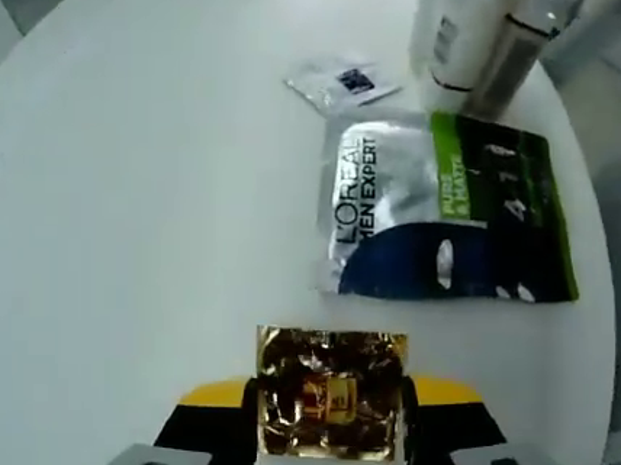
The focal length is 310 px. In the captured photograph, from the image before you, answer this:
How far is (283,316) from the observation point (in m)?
0.139

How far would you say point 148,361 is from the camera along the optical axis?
0.435ft

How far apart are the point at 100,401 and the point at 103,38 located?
0.412m

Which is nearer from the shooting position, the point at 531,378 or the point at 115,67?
the point at 531,378

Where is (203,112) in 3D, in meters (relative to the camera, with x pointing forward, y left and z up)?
(0.192, 0.074, 0.083)

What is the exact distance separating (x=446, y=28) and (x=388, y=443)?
19.3 cm

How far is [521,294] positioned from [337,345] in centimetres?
10.3

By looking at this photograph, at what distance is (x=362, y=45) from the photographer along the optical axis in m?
0.213

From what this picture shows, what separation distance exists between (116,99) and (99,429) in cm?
25.1

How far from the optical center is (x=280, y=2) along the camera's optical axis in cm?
25.4

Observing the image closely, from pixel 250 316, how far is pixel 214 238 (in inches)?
1.80

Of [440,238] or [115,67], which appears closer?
[440,238]

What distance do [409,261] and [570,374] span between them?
0.406ft

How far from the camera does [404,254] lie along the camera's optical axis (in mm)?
145

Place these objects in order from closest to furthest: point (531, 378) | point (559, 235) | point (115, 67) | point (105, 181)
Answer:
point (531, 378) < point (559, 235) < point (105, 181) < point (115, 67)

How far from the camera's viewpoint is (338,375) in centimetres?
11.8

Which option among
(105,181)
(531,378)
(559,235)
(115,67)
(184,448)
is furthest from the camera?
(115,67)

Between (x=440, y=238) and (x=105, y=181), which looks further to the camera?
(x=105, y=181)

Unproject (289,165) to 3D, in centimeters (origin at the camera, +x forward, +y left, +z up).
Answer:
(17.0, 1.2, 3.7)

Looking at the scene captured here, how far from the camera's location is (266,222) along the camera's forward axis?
15.8 centimetres

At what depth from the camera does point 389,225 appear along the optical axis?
15.1 cm

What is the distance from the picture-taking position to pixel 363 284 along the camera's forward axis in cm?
14.1

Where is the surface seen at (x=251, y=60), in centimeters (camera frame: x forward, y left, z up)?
(21.2, 4.7, 13.6)
